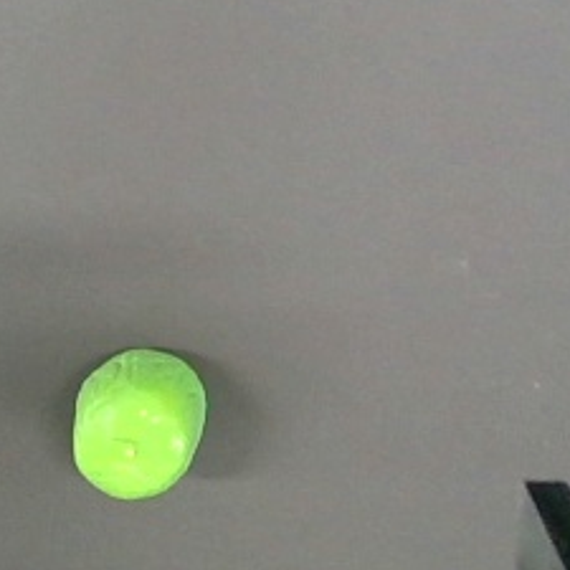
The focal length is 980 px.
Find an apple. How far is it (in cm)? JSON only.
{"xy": [140, 424], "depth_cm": 50.9}
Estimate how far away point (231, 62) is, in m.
0.541
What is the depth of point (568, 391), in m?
0.577
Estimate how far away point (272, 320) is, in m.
0.571
